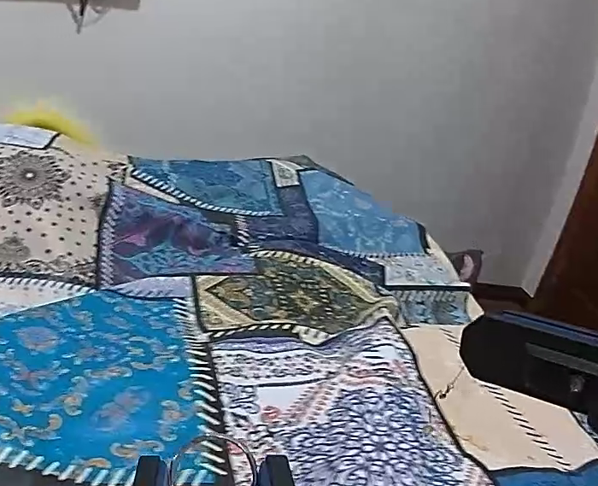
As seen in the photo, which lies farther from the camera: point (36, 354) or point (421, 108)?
point (421, 108)
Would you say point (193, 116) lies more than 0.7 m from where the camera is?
yes
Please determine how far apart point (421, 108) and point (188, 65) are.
roughly 0.81 m
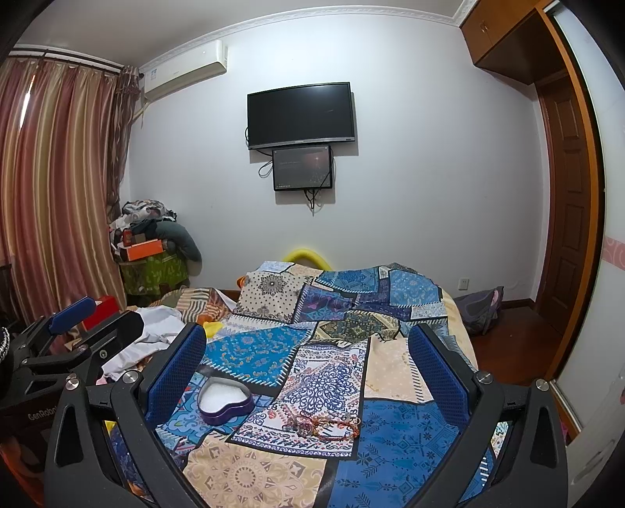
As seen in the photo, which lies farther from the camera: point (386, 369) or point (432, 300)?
point (432, 300)
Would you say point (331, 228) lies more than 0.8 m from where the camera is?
yes
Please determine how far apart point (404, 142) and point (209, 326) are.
roughly 1.58 m
